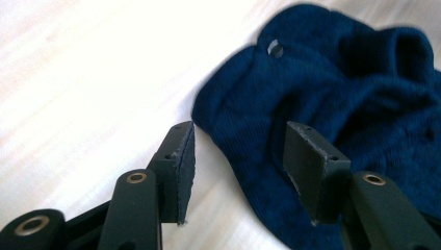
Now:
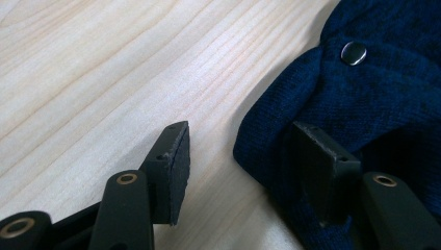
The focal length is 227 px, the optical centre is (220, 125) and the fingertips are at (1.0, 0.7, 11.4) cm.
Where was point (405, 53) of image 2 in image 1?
[307, 50]
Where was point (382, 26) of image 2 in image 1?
[294, 33]
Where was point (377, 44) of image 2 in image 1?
[291, 44]
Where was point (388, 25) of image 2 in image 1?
[298, 32]
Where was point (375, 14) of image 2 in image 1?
[291, 24]
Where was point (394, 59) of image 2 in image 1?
[300, 53]
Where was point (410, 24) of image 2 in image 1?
[311, 32]
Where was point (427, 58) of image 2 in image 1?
[319, 53]
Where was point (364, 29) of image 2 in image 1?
[283, 33]
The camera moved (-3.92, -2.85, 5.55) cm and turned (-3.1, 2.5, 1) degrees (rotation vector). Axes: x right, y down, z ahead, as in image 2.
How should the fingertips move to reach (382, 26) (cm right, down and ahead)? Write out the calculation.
Match in image 1: (294, 33)
Lens distortion: small
With the camera's turn undone = (294, 33) rotated by (3.1, -2.5, -1) degrees = (283, 18)
Shift in x = 283 - 382 = -99 px
Pixels from centre = 283 - 220 = 63 px
Depth = (focal length · move right - pixels from centre · move ahead) / shift = (227 · (-3.92) - 63 · 5.55) / (-99) = (-889.84 - 349.65) / (-99) = -1239.49 / (-99) = 12.5 cm
Right of the camera = (x - centre x) · depth / focal length = (382 - 220) · 12.5 / 227 = 8.9 cm
Down from the camera = (y - centre y) · depth / focal length = (26 - 125) · 12.5 / 227 = -5.5 cm
Offset = (right, down, depth) - fingertips = (8.9, -5.5, 12.5) - (1.0, 0.7, 11.4) = (7.9, -6.2, 1.1) cm
Between the fingers? no
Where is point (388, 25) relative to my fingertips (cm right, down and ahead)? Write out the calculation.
Match in image 1: (298, 32)
Lens distortion: small
With the camera's turn undone = (298, 32) rotated by (3.1, -2.5, -1) degrees = (287, 17)
Shift in x = 287 - 388 = -101 px
Pixels from centre = 287 - 220 = 67 px
Depth = (focal length · move right - pixels from centre · move ahead) / shift = (227 · (-3.92) - 67 · 5.55) / (-101) = (-889.84 - 371.85) / (-101) = -1261.69 / (-101) = 12.5 cm
Right of the camera ≈ 9.4 cm
Down from the camera ≈ -5.6 cm
Offset = (right, down, depth) - fingertips = (9.4, -5.6, 12.5) - (1.0, 0.7, 11.4) = (8.4, -6.3, 1.1) cm
Between the fingers? no
